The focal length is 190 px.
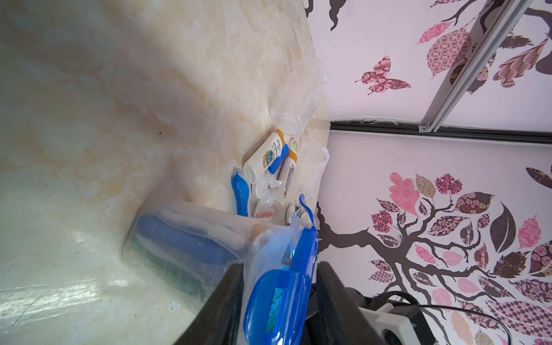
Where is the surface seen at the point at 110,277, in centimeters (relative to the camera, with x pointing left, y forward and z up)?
(13.6, 15.7, -8.5)

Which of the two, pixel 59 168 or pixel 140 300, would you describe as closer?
pixel 59 168

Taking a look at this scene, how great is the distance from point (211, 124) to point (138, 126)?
83 millimetres

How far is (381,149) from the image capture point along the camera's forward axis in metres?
0.908

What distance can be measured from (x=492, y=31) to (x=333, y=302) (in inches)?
26.95

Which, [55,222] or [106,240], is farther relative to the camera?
[106,240]

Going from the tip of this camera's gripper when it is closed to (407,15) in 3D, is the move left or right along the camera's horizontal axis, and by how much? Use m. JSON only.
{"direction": "right", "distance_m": 0.326}

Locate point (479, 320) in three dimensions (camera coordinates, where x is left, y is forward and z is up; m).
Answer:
(-0.671, 0.643, -0.487)

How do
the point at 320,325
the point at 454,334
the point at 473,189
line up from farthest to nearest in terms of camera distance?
1. the point at 473,189
2. the point at 454,334
3. the point at 320,325

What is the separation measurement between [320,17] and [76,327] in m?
0.680

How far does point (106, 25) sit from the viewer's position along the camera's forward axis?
0.440 feet

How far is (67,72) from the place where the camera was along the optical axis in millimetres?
120

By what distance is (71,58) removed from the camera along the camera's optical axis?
0.397 ft

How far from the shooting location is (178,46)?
0.184m

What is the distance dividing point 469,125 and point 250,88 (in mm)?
958

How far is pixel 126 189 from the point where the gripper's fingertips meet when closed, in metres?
0.144

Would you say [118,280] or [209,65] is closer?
[118,280]

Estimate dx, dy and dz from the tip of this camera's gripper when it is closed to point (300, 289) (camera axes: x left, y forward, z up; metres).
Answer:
(-0.010, -0.004, -0.004)

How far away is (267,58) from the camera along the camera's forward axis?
1.093 ft

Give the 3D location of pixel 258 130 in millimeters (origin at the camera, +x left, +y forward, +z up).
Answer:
(35, 336, 57)

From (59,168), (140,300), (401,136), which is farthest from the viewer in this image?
(401,136)

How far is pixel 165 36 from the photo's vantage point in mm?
172

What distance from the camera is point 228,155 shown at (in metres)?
0.272

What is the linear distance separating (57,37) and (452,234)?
1054 mm

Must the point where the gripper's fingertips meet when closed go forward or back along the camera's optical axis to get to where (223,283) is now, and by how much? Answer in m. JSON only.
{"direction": "back", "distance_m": 0.018}

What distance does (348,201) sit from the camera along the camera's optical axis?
895 mm
